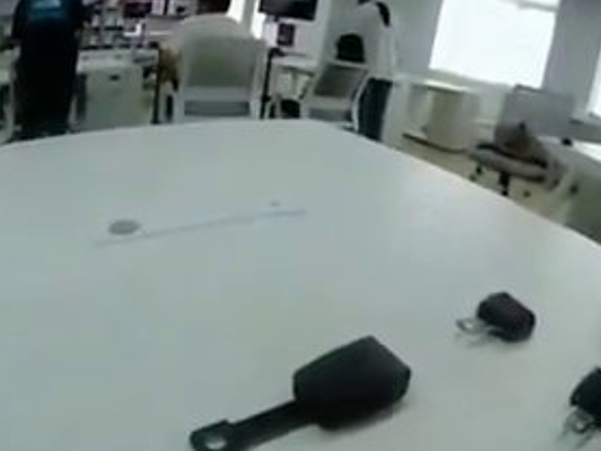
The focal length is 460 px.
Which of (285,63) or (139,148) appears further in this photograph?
(285,63)

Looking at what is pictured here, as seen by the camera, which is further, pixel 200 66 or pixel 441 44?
pixel 441 44

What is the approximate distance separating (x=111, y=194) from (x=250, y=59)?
2.229 m

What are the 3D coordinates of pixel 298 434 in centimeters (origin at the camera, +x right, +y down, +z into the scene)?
(-0.3, 13.7, 28.3)

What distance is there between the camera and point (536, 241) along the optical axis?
695 mm

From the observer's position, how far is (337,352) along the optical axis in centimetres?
32.7

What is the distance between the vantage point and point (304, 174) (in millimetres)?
839

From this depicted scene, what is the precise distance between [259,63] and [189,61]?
427 millimetres

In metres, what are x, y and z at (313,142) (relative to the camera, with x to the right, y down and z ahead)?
(0.030, -0.204, 1.116)

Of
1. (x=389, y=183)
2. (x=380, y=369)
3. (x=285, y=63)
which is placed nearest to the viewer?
(x=380, y=369)

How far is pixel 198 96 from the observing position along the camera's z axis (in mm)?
2636

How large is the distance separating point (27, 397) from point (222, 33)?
8.550 ft

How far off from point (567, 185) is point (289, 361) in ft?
7.714

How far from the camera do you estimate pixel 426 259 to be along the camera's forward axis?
0.566 meters

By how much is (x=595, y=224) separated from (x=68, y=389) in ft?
8.537

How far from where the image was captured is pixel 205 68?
257.6cm

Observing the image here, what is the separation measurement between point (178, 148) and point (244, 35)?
193.8 centimetres

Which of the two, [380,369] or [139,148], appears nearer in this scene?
[380,369]

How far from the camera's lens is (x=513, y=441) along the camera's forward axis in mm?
287

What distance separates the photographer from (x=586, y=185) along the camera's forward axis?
82.79 inches

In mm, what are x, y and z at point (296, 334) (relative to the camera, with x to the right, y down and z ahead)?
(-4, 93, 387)

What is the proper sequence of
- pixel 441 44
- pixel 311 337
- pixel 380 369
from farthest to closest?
pixel 441 44, pixel 311 337, pixel 380 369

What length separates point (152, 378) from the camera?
1.035ft
